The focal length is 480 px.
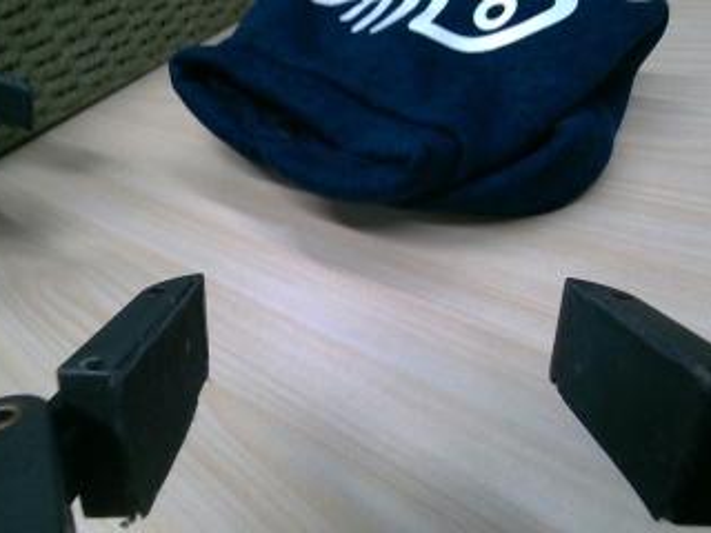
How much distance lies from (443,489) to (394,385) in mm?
34

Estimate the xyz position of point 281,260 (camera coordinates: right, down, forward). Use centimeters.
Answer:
(-3.1, -0.2, 20.2)

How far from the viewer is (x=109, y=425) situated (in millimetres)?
62

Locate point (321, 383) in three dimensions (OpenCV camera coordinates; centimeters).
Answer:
(-1.1, 3.8, 15.7)

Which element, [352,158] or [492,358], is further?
[352,158]

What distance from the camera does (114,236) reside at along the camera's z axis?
0.23m

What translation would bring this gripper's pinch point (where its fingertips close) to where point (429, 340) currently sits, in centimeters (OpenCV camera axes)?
(2.1, 1.8, 4.9)

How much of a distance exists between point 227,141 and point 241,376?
117 mm

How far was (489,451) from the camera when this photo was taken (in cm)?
13.3

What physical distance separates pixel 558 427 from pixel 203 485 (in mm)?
102

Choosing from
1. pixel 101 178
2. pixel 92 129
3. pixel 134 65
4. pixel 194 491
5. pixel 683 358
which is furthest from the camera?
pixel 134 65

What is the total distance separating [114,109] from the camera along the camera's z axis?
34.4 centimetres

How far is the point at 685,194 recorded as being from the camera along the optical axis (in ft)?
0.63

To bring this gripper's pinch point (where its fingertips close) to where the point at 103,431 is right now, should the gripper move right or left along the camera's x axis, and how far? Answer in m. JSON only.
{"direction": "left", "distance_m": 0.037}

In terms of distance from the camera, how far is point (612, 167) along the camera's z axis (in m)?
0.21

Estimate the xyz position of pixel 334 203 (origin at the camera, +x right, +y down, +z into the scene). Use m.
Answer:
(-0.010, -0.029, 0.223)

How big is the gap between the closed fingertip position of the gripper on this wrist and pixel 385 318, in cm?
6.0

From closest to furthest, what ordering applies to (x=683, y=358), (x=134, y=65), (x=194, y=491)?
(x=683, y=358) → (x=194, y=491) → (x=134, y=65)

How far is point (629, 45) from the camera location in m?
0.21

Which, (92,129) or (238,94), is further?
(92,129)

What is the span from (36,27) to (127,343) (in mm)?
348

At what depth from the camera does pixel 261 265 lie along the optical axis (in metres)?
0.20

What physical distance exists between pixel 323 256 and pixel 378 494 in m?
0.10

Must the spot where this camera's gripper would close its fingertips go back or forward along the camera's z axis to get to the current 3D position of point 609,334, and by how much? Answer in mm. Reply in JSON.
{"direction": "back", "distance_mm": 31}

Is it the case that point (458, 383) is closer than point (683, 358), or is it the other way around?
point (683, 358)

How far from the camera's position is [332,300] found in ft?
0.59

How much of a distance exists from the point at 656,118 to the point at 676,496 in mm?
211
